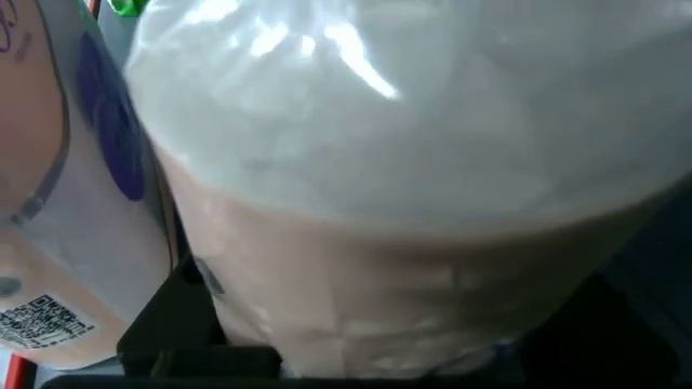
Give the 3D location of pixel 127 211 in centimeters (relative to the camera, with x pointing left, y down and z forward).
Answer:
(9.6, 0.8, 16.1)

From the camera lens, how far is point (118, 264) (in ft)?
0.522

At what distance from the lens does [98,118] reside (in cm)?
14.9

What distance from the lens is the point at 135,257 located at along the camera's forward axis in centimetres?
16.7

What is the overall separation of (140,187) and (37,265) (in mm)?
52

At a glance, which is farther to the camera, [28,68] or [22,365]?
[22,365]

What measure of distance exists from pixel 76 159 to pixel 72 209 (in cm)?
1.9

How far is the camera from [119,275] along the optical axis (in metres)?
0.161

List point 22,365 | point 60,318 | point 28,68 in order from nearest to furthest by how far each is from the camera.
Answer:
point 28,68, point 60,318, point 22,365

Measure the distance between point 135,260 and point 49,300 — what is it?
33 mm

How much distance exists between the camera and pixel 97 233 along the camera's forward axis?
148mm

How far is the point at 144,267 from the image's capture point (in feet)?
0.564

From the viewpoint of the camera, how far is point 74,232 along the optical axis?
5.47 inches

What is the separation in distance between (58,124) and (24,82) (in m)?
0.016

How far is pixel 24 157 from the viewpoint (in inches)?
4.62

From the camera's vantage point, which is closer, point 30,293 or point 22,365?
point 30,293

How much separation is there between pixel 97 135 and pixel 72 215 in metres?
0.033

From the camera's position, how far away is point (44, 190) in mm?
125

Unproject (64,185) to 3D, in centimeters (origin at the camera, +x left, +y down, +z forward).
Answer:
(10.0, -0.3, 13.1)

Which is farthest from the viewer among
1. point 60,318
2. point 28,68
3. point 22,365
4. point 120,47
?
point 120,47

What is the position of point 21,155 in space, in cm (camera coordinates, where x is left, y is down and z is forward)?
(10.3, -1.2, 11.6)

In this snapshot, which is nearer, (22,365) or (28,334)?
(28,334)
